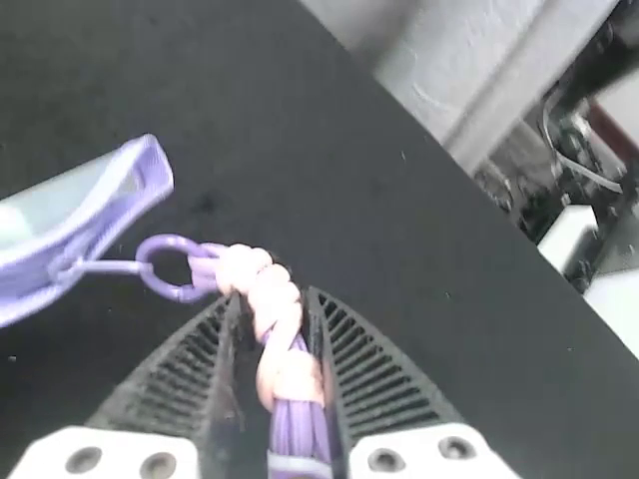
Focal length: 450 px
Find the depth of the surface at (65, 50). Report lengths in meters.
That's 0.291 meters.
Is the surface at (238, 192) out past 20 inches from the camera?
Nope
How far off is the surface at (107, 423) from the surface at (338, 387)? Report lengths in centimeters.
Just about 4.4 centimeters.
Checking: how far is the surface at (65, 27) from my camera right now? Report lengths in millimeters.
About 294 millimeters.
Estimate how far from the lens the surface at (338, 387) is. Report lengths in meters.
Roughly 0.095 meters.
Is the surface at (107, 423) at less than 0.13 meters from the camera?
Yep
